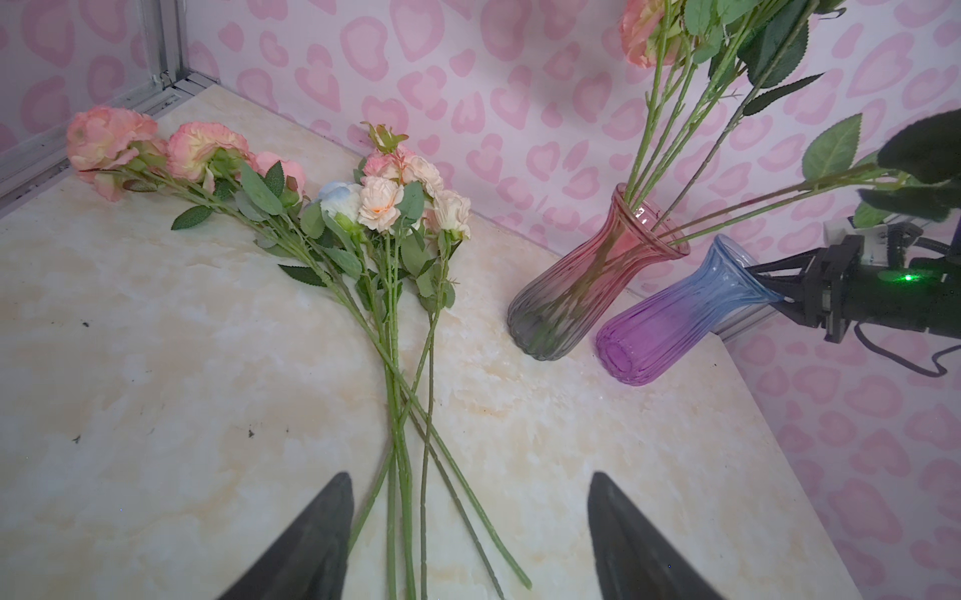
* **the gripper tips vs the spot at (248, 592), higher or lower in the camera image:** Higher.
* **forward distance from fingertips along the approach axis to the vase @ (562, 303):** 30 centimetres.
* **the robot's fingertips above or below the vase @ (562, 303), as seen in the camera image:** Below.
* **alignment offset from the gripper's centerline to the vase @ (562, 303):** Right 12 centimetres, then down 10 centimetres.
